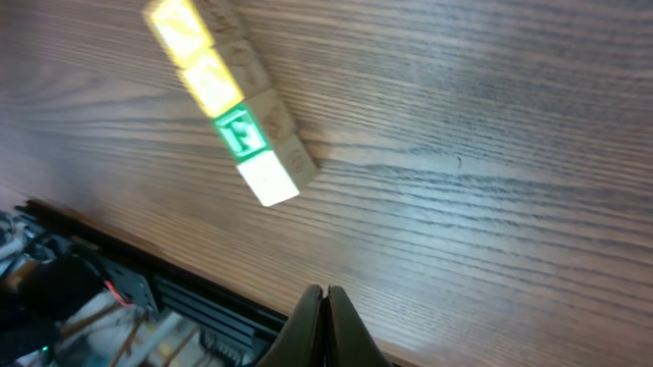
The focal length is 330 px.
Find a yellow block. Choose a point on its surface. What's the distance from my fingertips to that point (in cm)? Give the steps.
Where the fingertips would meet: pixel (323, 303), depth ≈ 9.5 cm
Yellow block: pixel (207, 77), depth ≈ 17.6 cm
Forward = object depth − fingertip depth = 17.6 − 9.5 = 8.1 cm
Right of the fingertips ≈ -6.2 cm
Down from the fingertips ≈ -9.1 cm
Total distance = √(forward² + right² + down²) = √(8.1² + (-6.2)² + (-9.1)²) = 13.7 cm
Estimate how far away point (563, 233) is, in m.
0.166
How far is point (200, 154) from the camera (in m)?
0.256
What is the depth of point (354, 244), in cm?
23.3
